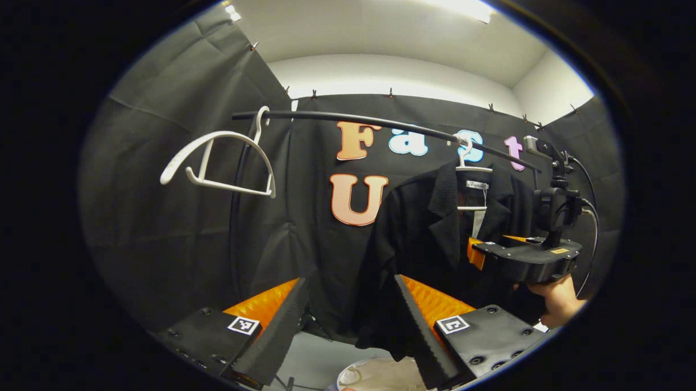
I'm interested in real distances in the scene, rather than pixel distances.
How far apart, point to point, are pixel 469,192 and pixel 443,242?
15.0 cm

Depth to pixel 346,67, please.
140.6 cm

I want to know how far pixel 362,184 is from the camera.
102.2 cm

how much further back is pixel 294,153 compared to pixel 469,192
77.7 cm

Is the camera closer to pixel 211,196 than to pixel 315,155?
yep

